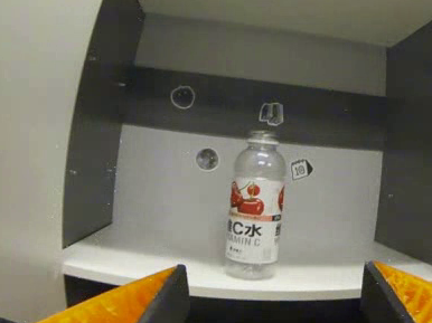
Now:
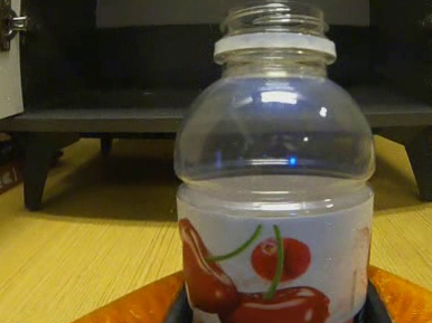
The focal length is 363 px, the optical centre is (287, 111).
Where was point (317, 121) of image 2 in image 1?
moved
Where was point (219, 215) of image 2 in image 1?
moved
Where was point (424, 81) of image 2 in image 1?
out of view
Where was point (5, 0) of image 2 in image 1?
out of view
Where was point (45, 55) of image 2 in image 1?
out of view
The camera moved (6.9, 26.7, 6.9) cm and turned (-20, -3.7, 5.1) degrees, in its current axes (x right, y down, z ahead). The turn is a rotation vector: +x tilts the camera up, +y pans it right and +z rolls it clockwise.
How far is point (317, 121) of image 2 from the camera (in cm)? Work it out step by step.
Match in image 1: it moved, so can't triangulate
Estimated depth: about 9.7 cm
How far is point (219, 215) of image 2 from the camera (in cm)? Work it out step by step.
Match in image 1: it moved, so can't triangulate
Estimated depth: about 8.5 cm
